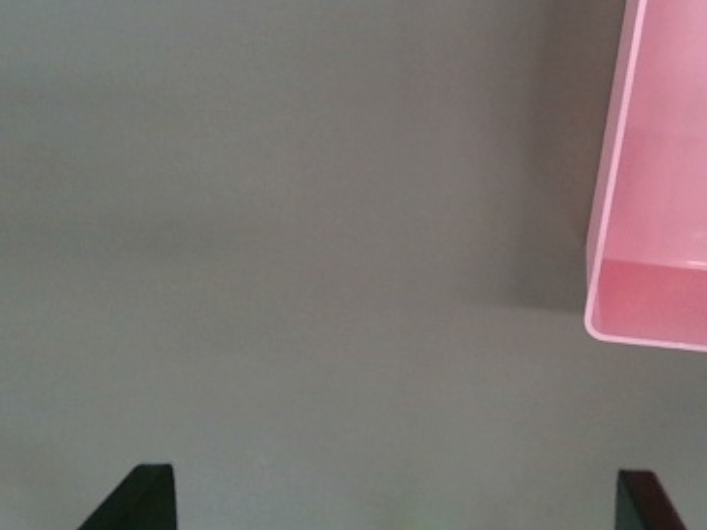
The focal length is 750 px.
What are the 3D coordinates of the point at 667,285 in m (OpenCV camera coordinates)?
(0.222, 0.015, 0.509)

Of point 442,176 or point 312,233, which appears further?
point 312,233

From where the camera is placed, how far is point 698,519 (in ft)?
2.043

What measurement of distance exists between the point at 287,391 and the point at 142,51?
0.291 meters

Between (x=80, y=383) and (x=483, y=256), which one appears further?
(x=80, y=383)

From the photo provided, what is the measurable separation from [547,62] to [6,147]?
1.327 ft

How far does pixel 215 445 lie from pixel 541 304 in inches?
12.25

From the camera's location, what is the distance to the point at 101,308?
2.098ft

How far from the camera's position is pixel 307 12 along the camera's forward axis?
0.503 metres

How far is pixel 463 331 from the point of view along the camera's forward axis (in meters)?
0.587

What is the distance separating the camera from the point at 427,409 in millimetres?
624

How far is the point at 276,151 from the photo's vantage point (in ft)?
1.809

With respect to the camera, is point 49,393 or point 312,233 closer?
point 312,233

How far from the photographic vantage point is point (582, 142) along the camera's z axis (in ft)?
1.653

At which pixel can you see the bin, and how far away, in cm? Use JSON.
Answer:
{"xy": [626, 267], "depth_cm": 52.9}

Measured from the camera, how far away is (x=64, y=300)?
2.108ft

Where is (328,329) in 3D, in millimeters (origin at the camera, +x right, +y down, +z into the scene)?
(-18, 51, 609)

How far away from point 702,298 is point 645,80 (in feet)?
0.511
